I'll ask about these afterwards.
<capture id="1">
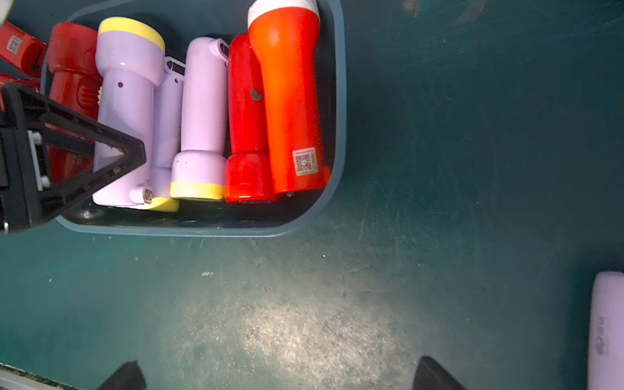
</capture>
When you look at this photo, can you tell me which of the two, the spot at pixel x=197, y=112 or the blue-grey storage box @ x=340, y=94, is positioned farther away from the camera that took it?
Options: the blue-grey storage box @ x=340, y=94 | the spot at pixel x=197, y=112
the spot at pixel x=197, y=112
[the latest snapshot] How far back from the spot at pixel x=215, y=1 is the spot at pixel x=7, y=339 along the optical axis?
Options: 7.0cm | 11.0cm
7.0cm
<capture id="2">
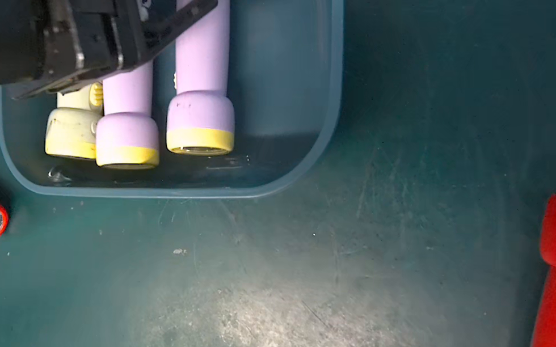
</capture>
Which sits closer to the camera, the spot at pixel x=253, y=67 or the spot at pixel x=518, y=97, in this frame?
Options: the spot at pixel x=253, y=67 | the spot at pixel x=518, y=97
the spot at pixel x=518, y=97
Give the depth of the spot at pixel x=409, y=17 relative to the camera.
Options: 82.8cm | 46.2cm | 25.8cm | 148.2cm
25.8cm
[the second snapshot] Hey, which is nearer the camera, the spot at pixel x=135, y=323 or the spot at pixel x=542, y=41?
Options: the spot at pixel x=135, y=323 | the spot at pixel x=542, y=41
the spot at pixel x=542, y=41
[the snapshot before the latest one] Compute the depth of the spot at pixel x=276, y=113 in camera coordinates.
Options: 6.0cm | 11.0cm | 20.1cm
20.1cm
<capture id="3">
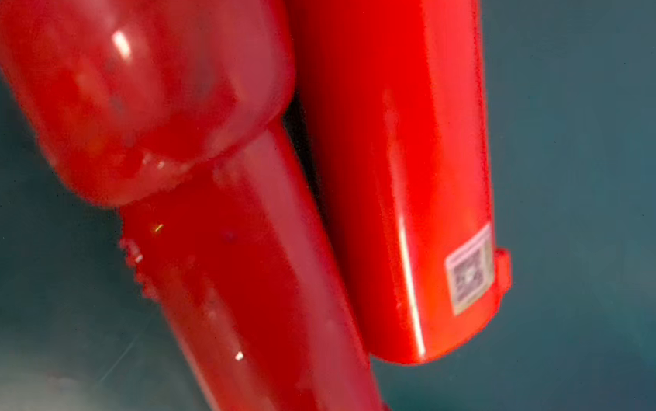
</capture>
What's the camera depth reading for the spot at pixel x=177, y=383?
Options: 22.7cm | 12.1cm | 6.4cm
12.1cm
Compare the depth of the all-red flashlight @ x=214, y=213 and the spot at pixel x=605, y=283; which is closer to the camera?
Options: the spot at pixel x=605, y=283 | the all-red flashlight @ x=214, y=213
the all-red flashlight @ x=214, y=213
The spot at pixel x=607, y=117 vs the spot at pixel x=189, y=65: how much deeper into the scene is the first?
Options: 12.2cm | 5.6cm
12.2cm
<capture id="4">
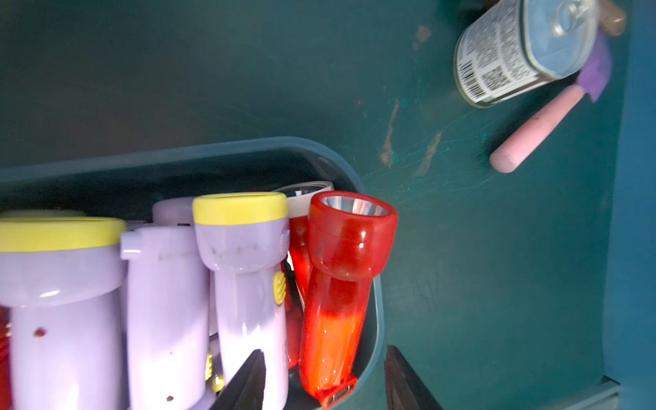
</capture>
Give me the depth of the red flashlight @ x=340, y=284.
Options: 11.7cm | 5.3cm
11.7cm
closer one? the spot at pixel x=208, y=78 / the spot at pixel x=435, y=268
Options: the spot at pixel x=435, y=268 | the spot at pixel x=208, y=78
the spot at pixel x=208, y=78
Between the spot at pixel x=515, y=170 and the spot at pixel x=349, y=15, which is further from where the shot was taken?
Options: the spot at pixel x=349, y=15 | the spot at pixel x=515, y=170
the spot at pixel x=515, y=170
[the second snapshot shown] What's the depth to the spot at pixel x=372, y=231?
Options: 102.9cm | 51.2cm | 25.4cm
25.4cm
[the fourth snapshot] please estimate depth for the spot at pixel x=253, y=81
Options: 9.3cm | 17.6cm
17.6cm
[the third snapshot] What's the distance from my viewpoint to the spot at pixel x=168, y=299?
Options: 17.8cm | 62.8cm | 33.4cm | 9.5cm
9.5cm
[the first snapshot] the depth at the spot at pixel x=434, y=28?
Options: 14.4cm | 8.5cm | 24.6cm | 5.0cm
24.6cm
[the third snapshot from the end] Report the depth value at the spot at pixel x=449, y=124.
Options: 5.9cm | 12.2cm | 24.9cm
24.9cm
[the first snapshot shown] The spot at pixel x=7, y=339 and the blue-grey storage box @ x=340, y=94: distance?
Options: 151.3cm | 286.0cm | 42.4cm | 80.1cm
42.4cm
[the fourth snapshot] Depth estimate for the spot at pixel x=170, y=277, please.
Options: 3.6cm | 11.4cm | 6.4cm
11.4cm
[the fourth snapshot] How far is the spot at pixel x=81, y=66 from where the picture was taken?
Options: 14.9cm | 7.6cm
14.9cm
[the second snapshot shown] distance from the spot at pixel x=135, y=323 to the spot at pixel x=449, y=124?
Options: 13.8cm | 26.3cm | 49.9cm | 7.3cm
26.3cm
